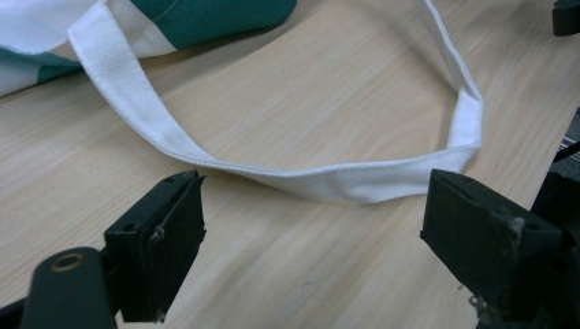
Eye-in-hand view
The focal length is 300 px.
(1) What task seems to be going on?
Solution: The gripper seems to be reaching for a white strap.
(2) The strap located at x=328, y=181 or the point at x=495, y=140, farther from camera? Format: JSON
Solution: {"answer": "point at x=495, y=140"}
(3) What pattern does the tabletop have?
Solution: Woodgrain
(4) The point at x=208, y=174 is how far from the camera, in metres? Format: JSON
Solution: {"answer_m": 0.152}
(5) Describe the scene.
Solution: A white fabric strap lies in a loose curve across a light tabletop, with green and white fabric at the upper left. Two black gripper fingers reach in from the bottom of the view, one on each side. Some dark items are partly visible at the right edge.
